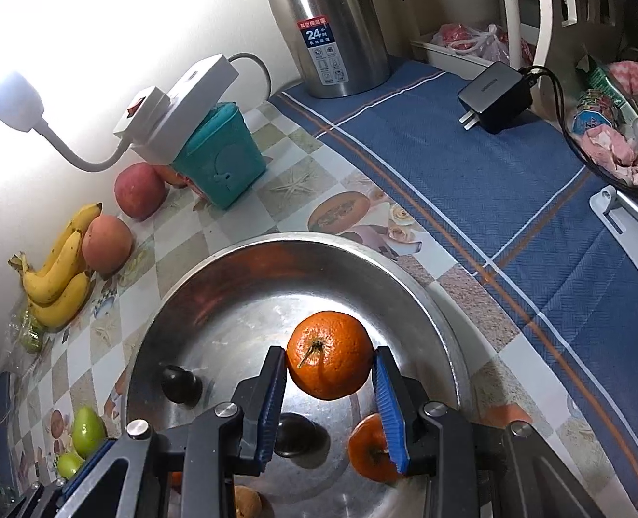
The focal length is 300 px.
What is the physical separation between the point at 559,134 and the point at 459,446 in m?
0.31

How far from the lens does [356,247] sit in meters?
0.17

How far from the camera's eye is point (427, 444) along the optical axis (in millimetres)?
63

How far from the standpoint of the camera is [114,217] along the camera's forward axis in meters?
0.30

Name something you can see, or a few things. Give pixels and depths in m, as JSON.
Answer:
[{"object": "tangerine", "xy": [330, 355], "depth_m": 0.104}]

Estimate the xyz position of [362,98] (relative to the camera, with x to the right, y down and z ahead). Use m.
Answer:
(0.052, -0.202, 0.328)

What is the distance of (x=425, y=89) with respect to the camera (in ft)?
0.99

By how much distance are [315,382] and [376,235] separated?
13.1 centimetres

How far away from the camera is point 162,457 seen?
0.06m

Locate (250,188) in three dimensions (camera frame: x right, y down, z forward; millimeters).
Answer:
(-70, -73, 293)

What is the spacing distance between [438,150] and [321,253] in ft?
0.50

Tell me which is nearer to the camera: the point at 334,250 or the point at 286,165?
the point at 334,250

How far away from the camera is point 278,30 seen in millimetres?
345

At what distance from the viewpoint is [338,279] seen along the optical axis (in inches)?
7.26

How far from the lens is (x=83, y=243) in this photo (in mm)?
288

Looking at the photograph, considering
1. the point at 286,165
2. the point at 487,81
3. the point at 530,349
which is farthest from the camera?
the point at 286,165

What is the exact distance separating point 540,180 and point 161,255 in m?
0.37

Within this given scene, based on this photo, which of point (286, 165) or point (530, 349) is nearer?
point (530, 349)
